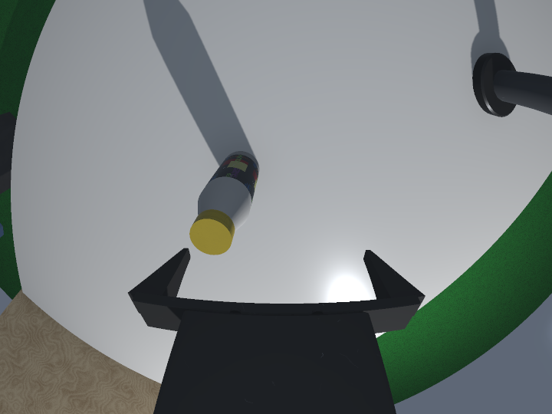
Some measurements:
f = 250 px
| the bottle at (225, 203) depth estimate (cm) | 17.7 |
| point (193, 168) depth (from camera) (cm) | 28.9 |
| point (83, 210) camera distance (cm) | 32.1 |
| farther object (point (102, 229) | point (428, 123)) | point (102, 229) |
